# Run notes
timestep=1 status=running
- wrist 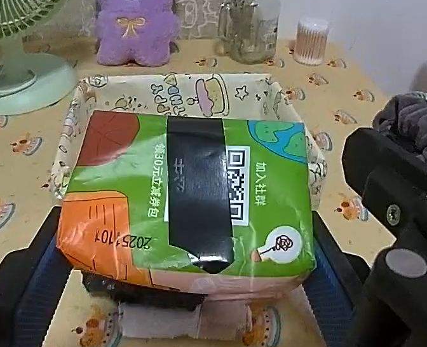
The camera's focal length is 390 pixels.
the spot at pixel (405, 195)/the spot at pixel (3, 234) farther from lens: the spot at pixel (3, 234)
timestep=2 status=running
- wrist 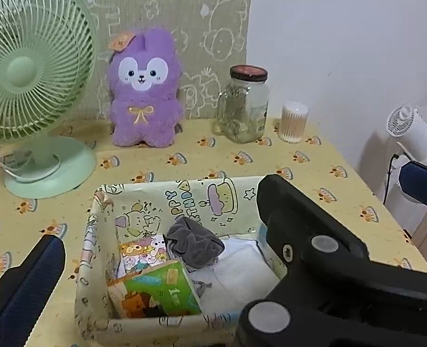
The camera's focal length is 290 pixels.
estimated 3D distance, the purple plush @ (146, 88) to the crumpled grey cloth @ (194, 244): 31.5 cm
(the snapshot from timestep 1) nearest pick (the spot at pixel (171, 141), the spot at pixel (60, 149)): the spot at pixel (171, 141)
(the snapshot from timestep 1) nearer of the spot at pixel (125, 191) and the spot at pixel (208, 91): the spot at pixel (125, 191)
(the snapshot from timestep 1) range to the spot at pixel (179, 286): 10.6 cm
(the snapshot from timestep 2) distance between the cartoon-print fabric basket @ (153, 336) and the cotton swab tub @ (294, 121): 49.3 cm
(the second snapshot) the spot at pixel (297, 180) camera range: 47.4 cm
